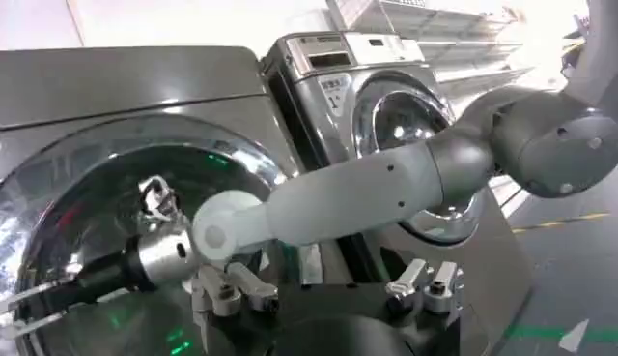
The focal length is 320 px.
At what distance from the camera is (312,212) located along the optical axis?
1.111ft

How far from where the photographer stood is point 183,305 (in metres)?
0.52

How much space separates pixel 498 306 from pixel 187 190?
0.93 m

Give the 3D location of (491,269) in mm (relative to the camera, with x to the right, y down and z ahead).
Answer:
(578, 285, 993)

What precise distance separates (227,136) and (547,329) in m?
0.94

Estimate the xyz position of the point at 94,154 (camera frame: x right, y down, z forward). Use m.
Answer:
(-0.338, -0.038, 0.502)

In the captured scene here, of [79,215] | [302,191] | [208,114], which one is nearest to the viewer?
[302,191]

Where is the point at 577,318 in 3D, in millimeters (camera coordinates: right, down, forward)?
(697, 360, 815)

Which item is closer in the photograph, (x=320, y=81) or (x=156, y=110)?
(x=156, y=110)

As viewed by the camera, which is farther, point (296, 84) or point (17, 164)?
point (296, 84)

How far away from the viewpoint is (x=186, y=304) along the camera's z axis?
1.701ft

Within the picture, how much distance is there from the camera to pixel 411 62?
132.7 centimetres

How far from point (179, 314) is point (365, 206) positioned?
0.38m

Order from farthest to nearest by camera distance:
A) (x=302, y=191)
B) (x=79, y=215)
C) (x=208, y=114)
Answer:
(x=208, y=114) > (x=79, y=215) > (x=302, y=191)

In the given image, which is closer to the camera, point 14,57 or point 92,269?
point 92,269

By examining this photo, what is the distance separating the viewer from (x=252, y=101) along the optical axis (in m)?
0.78

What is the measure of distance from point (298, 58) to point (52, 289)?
29.99 inches

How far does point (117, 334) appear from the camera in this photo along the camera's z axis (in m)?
0.47

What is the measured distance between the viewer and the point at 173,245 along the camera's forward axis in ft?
1.14

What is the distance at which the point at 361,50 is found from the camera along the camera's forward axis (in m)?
1.12

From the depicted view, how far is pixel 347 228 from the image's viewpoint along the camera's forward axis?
0.33m

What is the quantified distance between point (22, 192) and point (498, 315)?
112.6 cm

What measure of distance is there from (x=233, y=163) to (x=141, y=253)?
0.31 metres
